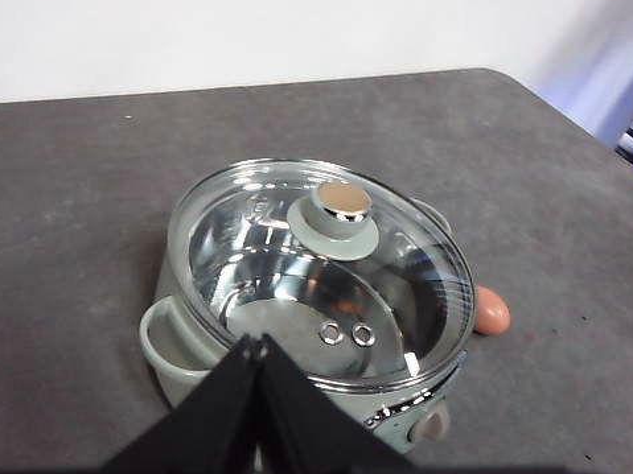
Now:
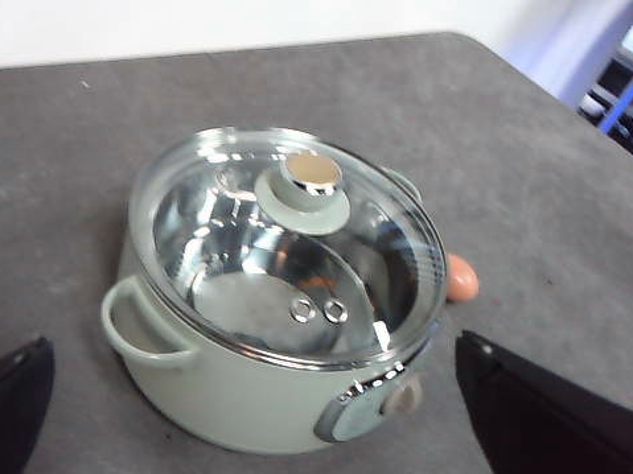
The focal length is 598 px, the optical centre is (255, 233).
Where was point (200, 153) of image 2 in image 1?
[235, 182]
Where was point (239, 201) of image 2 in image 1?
[272, 229]
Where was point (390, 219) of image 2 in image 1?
[420, 250]
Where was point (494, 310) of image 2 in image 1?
[526, 344]
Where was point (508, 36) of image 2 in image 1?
[543, 72]
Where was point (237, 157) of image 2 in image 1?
[271, 187]
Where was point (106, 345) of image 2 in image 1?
[142, 365]
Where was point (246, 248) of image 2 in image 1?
[278, 275]
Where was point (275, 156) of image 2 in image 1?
[307, 185]
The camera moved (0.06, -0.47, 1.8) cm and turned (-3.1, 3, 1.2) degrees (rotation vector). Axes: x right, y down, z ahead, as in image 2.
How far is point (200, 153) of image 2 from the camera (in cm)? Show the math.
Same point in image 1: (235, 182)
Lens distortion: small
Without the rotation = (235, 182) rotated by (3.1, -3, -1.2) degrees = (202, 150)
Disparity in y = 150 - 153 = -3 px, too small to triangulate
Depth by eye ≈ 48.5 cm
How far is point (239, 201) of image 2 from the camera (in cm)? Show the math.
Same point in image 1: (272, 229)
Lens distortion: small
Without the rotation = (272, 229) rotated by (3.1, -3, -1.2) degrees = (240, 197)
Disparity in y = 197 - 201 = -4 px, too small to triangulate
Depth by eye ≈ 51.4 cm
